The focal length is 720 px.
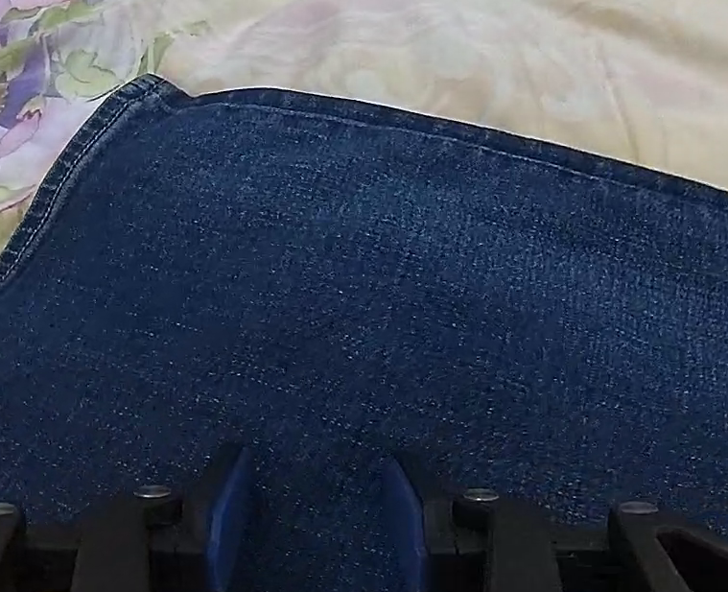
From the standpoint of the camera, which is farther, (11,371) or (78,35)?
(78,35)

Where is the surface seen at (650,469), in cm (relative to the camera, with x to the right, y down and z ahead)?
(7.1, 4.2, 16.2)

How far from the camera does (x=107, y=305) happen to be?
0.196 metres

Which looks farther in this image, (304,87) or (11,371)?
(304,87)

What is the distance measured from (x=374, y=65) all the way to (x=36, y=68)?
0.152 meters

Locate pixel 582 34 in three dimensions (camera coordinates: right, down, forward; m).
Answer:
(0.094, -0.110, 0.278)

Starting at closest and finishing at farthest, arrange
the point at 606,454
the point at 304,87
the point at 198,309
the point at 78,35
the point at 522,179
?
the point at 606,454 < the point at 198,309 < the point at 522,179 < the point at 304,87 < the point at 78,35

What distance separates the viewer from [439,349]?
183 mm

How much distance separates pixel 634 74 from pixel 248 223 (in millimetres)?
166

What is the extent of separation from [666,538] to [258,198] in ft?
0.532

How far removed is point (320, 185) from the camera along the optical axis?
0.220 m

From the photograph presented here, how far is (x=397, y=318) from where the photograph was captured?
0.618ft

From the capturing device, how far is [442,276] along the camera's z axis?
197 mm

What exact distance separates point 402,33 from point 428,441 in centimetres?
17.4

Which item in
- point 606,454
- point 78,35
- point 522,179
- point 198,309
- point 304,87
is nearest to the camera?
point 606,454

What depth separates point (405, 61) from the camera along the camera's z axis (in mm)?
258

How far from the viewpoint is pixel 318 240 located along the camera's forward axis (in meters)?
0.205

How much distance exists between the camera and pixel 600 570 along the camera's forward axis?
9.3 cm

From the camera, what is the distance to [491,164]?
8.79 inches

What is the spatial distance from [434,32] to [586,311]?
138mm

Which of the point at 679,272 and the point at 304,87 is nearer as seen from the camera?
the point at 679,272

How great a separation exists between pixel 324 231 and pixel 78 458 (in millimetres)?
94

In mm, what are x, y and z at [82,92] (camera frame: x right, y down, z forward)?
(-116, -85, 272)
